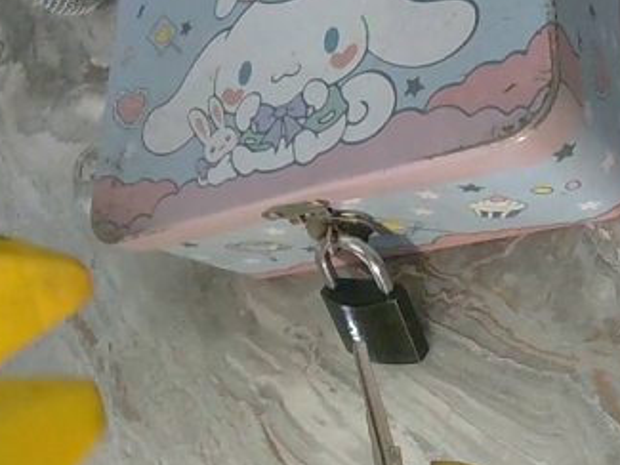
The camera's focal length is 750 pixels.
The camera is separated from the tin @ (361, 58) by 20.4 centimetres.
The camera is separated from the point at (346, 454) by 26.4 centimetres.
Measured point to point, the tin @ (361, 58) and the point at (346, 454) are 14.0 centimetres apart.
The scene depth at the point at (245, 260) is 27.6 centimetres.
Straight-line distance, the point at (538, 364) to the point at (245, 260): 11.2 centimetres.
From the lens, the point at (205, 208) is about 23.2 centimetres away.
